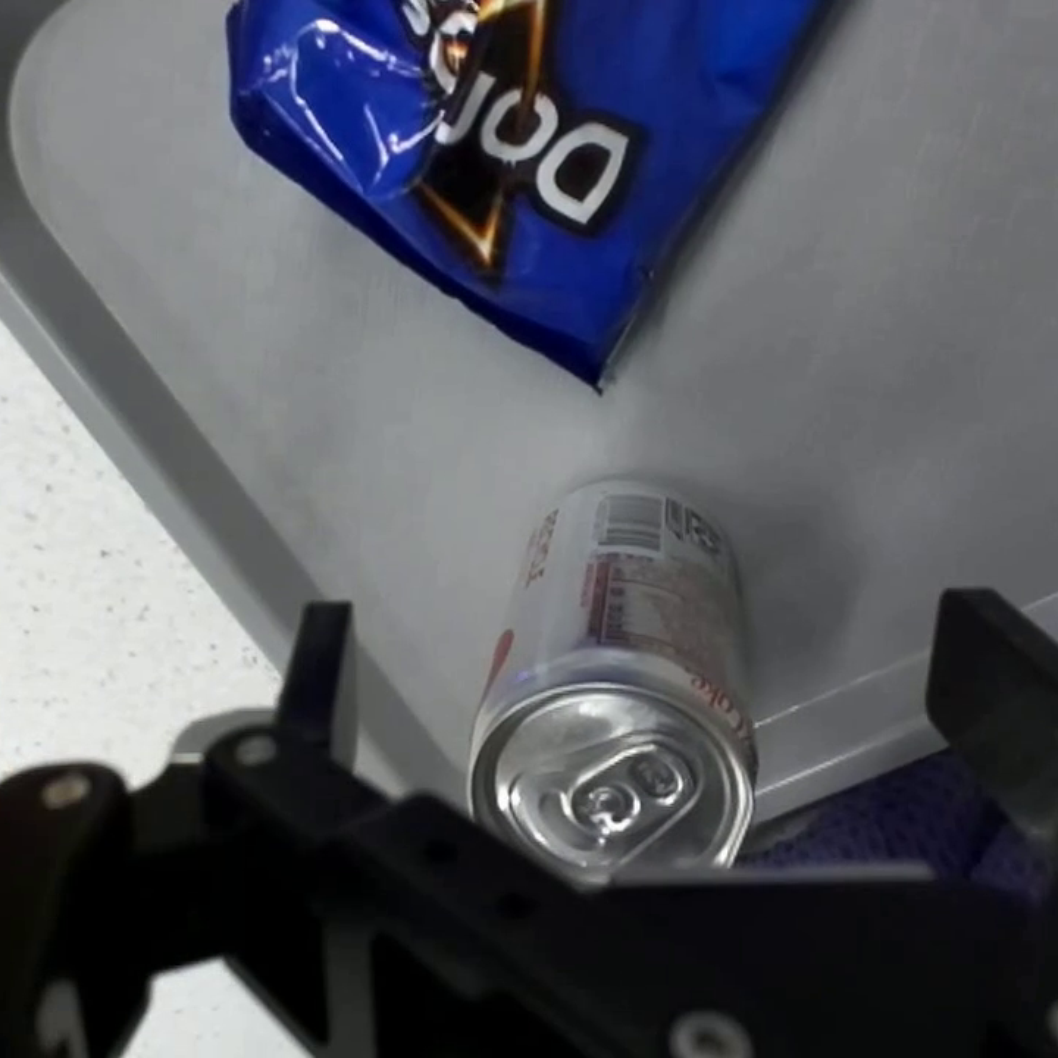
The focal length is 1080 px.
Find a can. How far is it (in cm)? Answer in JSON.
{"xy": [613, 729], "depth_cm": 20.8}
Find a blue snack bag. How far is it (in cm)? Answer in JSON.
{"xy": [515, 130], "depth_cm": 21.4}
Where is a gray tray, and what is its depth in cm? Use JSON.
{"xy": [998, 372], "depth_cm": 26.2}
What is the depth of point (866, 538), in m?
0.284
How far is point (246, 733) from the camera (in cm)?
11.9
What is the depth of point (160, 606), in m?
0.332
